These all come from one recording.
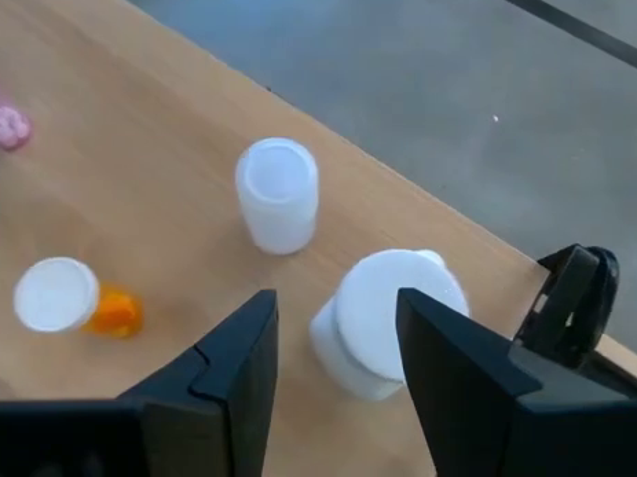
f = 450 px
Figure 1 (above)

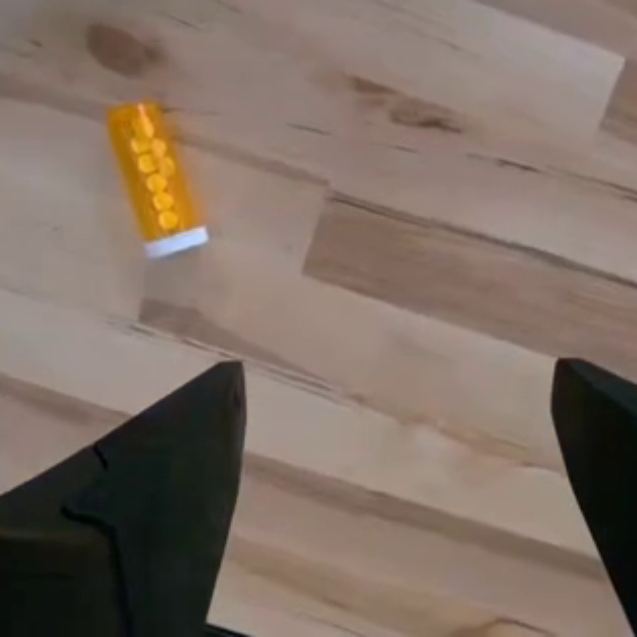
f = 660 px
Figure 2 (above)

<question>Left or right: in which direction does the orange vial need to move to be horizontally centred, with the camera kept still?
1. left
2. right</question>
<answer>2</answer>
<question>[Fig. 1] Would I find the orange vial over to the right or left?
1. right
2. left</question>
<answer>2</answer>
